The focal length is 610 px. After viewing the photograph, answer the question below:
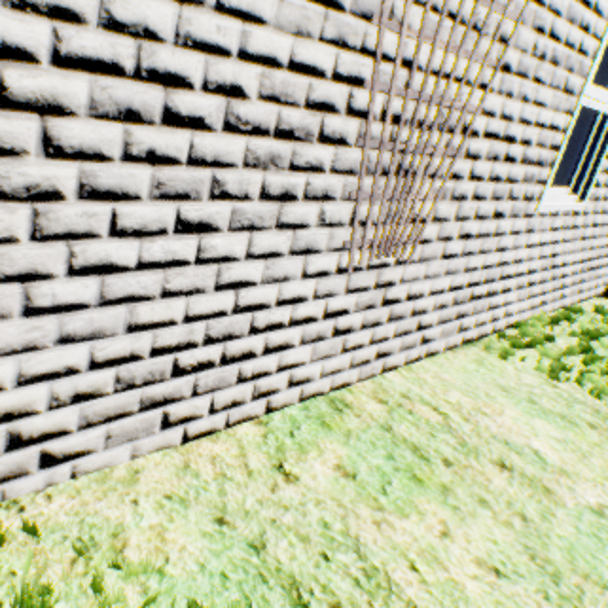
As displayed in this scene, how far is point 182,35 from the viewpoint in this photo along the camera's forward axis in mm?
1673

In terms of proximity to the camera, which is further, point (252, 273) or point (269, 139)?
point (252, 273)

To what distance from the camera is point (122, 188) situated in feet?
5.67

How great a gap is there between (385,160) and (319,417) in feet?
4.07

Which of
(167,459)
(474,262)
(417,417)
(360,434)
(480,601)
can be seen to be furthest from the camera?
(474,262)

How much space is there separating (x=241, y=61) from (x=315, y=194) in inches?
28.1

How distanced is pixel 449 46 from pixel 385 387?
1.80 m

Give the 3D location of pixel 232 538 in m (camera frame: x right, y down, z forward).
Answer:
(-0.25, 0.75, 1.99)

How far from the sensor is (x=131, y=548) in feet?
5.88

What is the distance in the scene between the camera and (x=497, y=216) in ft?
13.2

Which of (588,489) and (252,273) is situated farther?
(588,489)

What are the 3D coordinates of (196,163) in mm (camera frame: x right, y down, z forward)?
(-356, -457, 1914)

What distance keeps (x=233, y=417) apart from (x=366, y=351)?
996 mm

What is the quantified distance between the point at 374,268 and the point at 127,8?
1873mm

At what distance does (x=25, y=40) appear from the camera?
1.33m

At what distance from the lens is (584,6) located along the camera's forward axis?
3718 millimetres

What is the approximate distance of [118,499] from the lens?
201 centimetres

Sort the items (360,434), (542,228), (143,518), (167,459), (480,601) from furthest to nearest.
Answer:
(542,228), (360,434), (167,459), (480,601), (143,518)

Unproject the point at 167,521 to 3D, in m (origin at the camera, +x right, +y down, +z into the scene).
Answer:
(-0.45, 0.70, 1.97)

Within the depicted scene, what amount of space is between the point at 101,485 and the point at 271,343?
949 mm

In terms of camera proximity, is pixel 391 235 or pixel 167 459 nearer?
pixel 167 459

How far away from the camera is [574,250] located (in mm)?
5669

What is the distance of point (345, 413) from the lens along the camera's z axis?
3.10m
